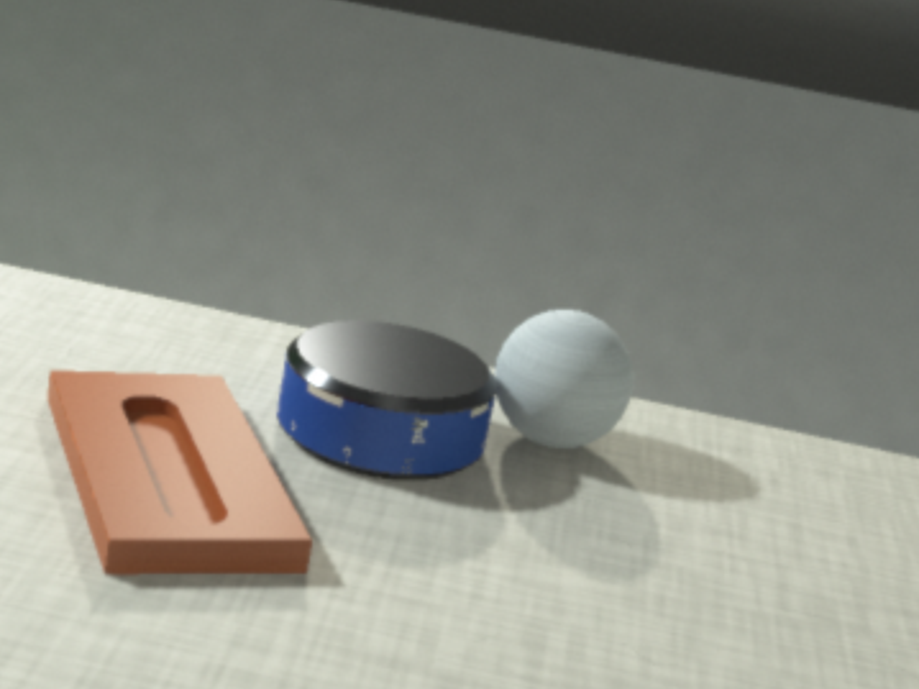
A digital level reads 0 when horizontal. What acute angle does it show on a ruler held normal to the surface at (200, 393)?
~90 deg
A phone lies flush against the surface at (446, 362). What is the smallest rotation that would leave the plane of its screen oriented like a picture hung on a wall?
~90 deg
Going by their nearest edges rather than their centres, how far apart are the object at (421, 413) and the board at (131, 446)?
~0.7 inches
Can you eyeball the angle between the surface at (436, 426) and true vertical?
~1 deg
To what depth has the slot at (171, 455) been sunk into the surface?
~0.3 inches
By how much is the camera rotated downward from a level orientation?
~20 deg
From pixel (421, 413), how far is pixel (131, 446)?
~4.3 inches
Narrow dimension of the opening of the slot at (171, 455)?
~0.9 inches
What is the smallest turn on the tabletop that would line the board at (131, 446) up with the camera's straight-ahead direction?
~24 deg
